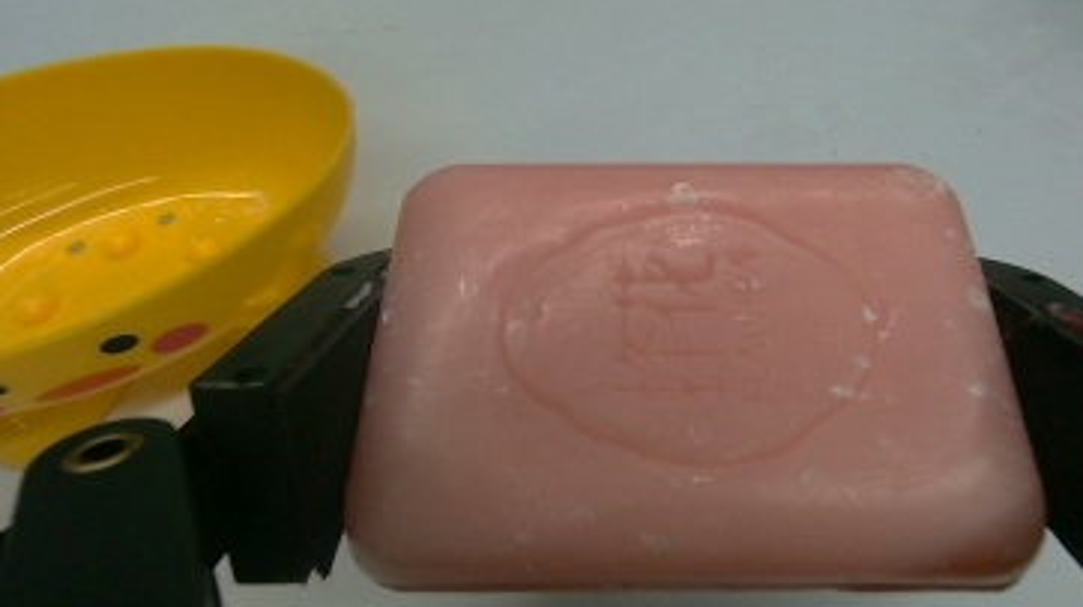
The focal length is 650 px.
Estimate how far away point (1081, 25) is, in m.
0.252
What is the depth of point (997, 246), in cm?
19.2
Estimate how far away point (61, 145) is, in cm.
15.3
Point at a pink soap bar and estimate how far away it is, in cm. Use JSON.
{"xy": [695, 369], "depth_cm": 7.1}
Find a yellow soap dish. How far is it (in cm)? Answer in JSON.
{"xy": [124, 234], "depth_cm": 15.9}
